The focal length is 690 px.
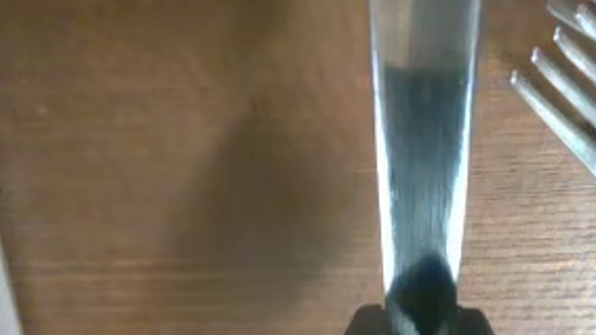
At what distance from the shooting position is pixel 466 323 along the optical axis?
85mm

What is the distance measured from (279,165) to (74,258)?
5.6 cm

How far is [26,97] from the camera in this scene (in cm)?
16.5

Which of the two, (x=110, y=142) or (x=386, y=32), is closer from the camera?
(x=386, y=32)

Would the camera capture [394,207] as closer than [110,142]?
Yes

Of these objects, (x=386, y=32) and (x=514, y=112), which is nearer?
(x=386, y=32)

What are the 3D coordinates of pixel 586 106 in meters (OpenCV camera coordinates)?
(0.063, -0.013, 0.140)

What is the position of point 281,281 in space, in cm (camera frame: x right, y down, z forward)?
(-0.3, 2.7, 17.0)

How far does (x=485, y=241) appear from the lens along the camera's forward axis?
0.513ft

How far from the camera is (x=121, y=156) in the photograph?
0.543 ft

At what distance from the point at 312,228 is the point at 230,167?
0.024m

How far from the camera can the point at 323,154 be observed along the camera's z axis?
15.6 centimetres

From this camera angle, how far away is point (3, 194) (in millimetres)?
175

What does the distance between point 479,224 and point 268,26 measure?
2.56 inches

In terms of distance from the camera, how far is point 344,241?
163mm

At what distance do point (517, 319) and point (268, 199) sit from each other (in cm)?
6.6

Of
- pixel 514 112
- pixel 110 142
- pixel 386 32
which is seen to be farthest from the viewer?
pixel 110 142

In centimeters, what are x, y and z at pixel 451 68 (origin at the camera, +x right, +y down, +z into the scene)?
(1.8, -1.2, 8.0)

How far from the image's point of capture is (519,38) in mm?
138

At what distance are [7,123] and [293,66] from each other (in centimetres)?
6.8

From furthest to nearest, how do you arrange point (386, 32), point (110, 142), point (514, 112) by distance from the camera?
point (110, 142) > point (514, 112) > point (386, 32)

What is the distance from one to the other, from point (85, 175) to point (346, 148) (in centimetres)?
6.1

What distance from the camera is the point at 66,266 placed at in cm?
17.9
